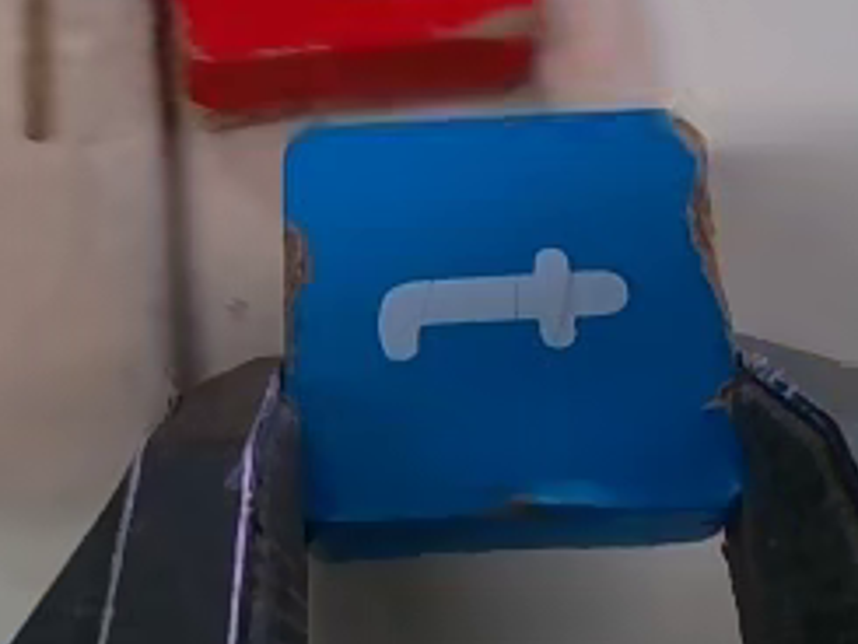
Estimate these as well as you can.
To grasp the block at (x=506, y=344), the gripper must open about 0.03 metres.
